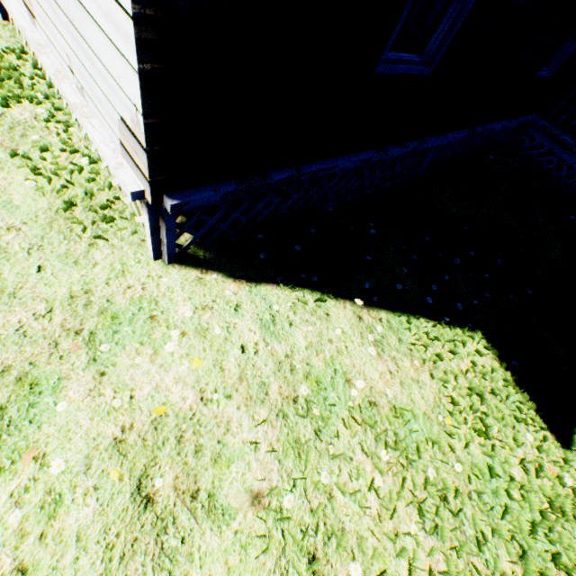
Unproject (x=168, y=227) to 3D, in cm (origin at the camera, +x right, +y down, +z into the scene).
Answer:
(-107, -55, 258)

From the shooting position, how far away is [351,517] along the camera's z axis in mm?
2197

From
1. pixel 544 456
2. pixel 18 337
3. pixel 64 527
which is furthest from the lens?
pixel 544 456

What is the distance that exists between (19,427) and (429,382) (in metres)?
3.55

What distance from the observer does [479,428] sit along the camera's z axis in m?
2.72

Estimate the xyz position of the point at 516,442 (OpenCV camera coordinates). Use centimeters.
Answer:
(234, 158, 295)

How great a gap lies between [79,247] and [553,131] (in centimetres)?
1054

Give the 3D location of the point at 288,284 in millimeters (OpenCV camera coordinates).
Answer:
(5, -35, 3223)

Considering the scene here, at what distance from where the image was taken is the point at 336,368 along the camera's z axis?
281 centimetres

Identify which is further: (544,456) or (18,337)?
(544,456)

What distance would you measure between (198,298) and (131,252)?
34.1 inches

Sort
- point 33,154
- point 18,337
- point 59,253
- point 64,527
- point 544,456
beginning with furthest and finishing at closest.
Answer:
point 33,154 → point 544,456 → point 59,253 → point 18,337 → point 64,527

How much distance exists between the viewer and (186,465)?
2.07m

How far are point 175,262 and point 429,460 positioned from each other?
3114mm

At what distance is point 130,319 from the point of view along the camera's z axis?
8.54 ft

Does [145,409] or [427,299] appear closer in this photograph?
[145,409]

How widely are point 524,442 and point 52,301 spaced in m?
4.73

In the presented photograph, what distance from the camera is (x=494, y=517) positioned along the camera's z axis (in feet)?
8.32

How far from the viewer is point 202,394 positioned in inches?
92.5

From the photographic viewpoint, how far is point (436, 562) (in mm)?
2219

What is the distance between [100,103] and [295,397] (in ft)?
9.43

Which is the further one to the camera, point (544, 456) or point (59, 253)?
point (544, 456)

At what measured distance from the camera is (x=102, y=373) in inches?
89.0
